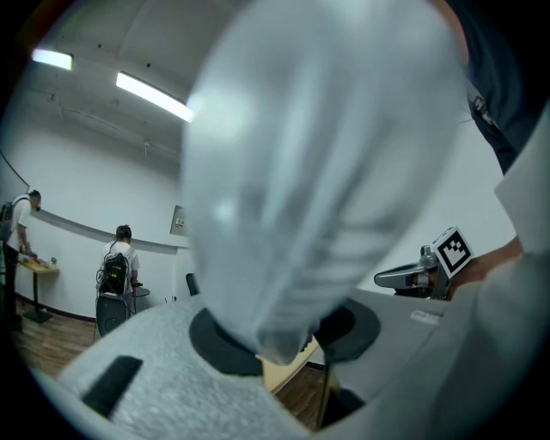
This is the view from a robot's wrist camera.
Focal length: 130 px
| viewer distance to pixel [180, 198] (metres) | 2.09 |
| farther of pixel [166, 271] and pixel [177, 209] | pixel [177, 209] |
| lens-to-pixel [176, 129] distance (metres) | 1.55 |
| camera depth of pixel [160, 224] (metres) | 1.72 |
